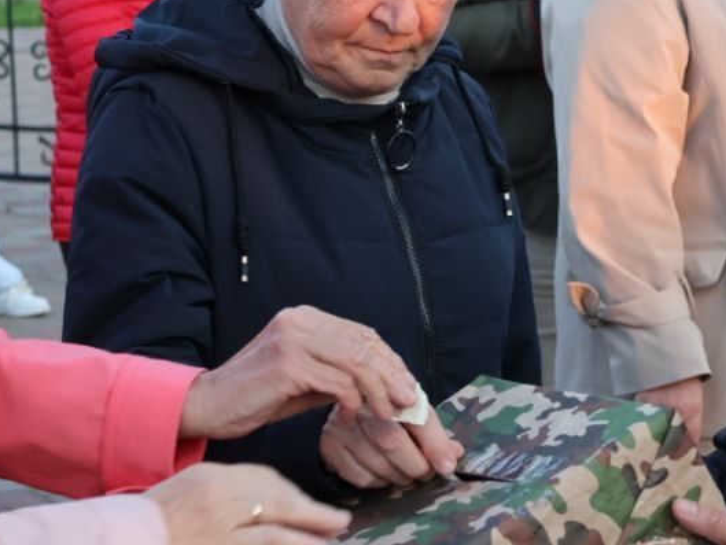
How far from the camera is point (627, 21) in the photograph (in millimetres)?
4344

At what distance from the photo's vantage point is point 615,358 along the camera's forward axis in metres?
4.33

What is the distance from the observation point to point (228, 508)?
6.59 ft

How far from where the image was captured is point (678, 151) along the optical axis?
4388 millimetres

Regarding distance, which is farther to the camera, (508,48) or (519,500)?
(508,48)

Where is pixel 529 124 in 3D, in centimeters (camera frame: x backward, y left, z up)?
(-527, -41, 37)

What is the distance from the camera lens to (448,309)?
113 inches

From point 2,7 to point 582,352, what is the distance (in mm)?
18148

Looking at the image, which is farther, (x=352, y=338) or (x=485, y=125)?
(x=485, y=125)

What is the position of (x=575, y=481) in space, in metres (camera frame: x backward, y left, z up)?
(-2.16, -0.22, -0.21)

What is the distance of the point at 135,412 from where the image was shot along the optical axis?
252 cm

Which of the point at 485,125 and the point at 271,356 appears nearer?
the point at 271,356

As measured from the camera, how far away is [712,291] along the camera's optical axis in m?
4.46

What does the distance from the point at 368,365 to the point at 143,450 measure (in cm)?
31

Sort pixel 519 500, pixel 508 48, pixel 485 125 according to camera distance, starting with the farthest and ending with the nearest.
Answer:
pixel 508 48 → pixel 485 125 → pixel 519 500

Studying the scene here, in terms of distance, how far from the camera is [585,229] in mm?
4348

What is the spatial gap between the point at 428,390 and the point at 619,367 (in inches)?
60.3

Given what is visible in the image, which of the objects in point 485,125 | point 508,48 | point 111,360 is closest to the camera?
point 111,360

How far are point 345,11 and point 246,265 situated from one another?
356 mm

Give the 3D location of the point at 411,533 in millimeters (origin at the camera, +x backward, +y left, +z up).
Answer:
(-2164, -49, -265)

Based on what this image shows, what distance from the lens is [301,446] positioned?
258 cm

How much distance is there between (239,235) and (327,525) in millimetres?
777

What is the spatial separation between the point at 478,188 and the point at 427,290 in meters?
0.21
